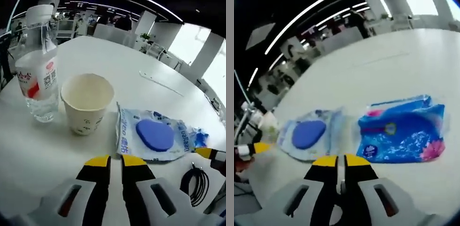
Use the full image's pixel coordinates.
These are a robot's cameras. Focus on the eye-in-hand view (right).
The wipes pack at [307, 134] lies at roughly 8.2 in from the camera.
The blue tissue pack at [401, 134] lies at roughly 4.9 in from the camera.
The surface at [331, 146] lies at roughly 5.6 in from the camera.
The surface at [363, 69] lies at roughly 12.4 in from the camera.
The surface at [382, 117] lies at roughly 5.3 in from the camera.
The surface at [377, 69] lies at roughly 10.8 in from the camera.
